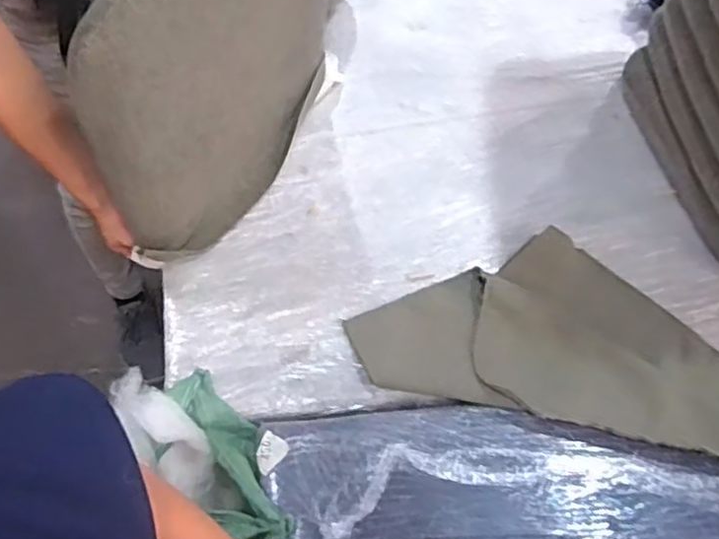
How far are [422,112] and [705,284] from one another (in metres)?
0.492

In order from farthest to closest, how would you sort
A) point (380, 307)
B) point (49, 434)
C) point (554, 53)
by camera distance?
point (554, 53), point (380, 307), point (49, 434)

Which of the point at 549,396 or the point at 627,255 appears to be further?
the point at 627,255

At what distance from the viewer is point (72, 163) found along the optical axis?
876mm

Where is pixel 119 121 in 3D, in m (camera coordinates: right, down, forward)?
(-0.265, -0.159, 0.755)

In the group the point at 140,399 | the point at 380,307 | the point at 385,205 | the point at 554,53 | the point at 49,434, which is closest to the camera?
the point at 49,434

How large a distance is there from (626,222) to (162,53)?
0.709 metres

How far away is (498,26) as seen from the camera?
1278 mm

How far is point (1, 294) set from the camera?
156.4 cm

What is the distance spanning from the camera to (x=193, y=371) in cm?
93.5

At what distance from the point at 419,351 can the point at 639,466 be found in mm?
302

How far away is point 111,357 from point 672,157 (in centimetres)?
121.2

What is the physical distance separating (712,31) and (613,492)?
0.619m

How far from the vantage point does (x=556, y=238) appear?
3.330 ft

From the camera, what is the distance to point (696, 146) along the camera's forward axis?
105.7 cm

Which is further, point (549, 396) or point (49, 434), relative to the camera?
point (549, 396)

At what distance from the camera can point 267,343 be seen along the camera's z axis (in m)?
0.945

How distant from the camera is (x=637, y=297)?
3.251ft

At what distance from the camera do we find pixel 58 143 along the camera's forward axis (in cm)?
85.9

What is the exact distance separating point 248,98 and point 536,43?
0.561 metres

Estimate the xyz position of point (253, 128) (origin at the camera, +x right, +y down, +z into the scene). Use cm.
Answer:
(-15.6, -19.9, 101.0)

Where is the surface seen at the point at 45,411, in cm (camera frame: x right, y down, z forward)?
(-12.7, 5.8, 26.5)
